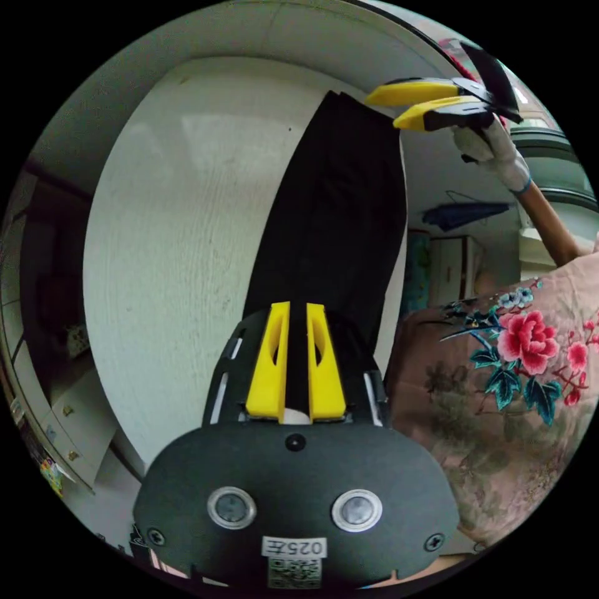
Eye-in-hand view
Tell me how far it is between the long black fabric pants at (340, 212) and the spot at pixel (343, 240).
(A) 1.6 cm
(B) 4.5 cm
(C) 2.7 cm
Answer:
(B)
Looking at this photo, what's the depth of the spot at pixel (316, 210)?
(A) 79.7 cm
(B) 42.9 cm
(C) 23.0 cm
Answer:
(C)
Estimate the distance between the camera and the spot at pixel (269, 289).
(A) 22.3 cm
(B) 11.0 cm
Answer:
(A)
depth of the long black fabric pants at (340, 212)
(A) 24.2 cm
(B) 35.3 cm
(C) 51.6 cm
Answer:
(A)
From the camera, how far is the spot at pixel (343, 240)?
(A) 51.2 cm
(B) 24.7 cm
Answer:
(B)
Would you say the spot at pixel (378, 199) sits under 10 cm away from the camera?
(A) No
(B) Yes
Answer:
(A)
